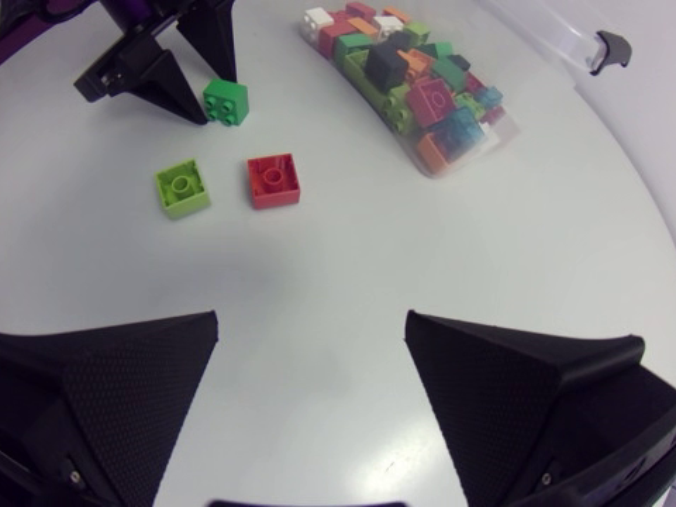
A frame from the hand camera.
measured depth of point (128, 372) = 5.9 centimeters.
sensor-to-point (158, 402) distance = 7.1 centimeters.
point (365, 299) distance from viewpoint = 21.7 centimeters.
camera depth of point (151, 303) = 18.8 centimeters.
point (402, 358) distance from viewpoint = 20.8 centimeters.
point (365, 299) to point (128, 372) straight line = 17.1 centimeters.
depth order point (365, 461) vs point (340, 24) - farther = Point (340, 24).
